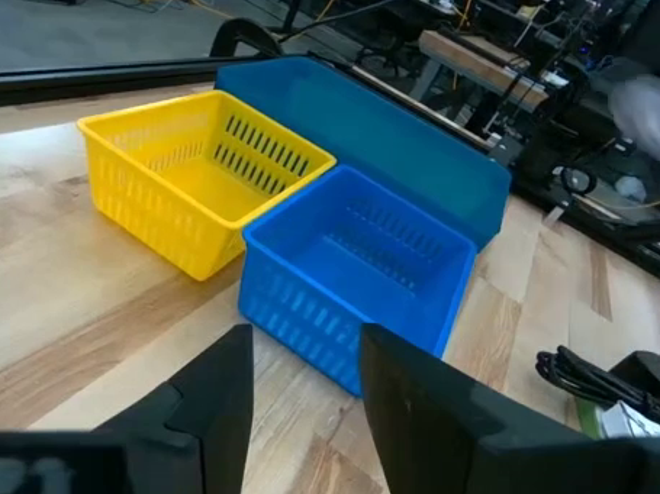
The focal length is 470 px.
| remaining stroke from the gripper tips to the blue bin at pixel x=357, y=261 (mm) | 241 |
| end effector lateral offset to the blue bin at pixel x=357, y=261 (mm) | right 56 |
